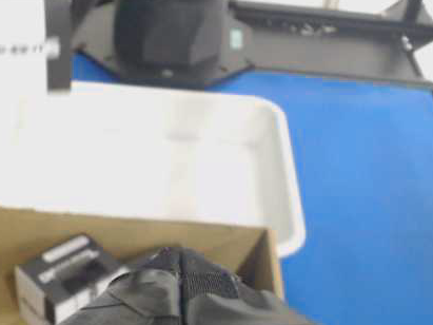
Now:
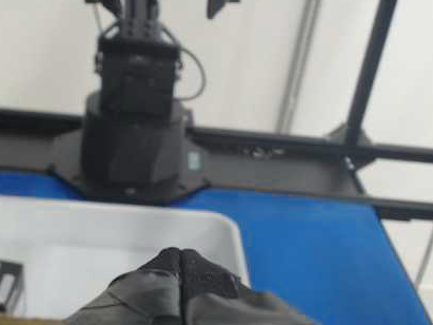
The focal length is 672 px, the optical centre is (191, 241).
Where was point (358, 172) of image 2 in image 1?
[416, 53]
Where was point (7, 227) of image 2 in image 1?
[36, 112]
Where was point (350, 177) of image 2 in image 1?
[407, 59]
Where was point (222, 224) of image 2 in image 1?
[267, 112]
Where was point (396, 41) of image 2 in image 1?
out of view
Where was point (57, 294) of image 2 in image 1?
[89, 186]
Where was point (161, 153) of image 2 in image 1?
[201, 30]
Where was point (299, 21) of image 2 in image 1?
out of view
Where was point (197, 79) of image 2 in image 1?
out of view
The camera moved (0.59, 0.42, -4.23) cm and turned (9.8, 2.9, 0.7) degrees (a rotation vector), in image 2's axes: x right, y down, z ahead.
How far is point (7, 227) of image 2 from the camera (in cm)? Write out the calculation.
Match in image 1: (36, 112)
Lens distortion: small
Corrected for the turn = (36, 112) rotated by (-9.8, -2.9, -0.7) degrees = (2, 230)
Parallax in x = 2 − 7 = -5 px, too small to triangulate
Depth by eye ≈ 66.3 cm
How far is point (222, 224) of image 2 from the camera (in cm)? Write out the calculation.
Match in image 1: (267, 112)
Lens distortion: small
Corrected for the turn = (267, 112) rotated by (-9.8, -2.9, -0.7) degrees = (231, 228)
Parallax in x = 231 − 222 = 9 px, too small to triangulate
Depth by eye ≈ 67.5 cm
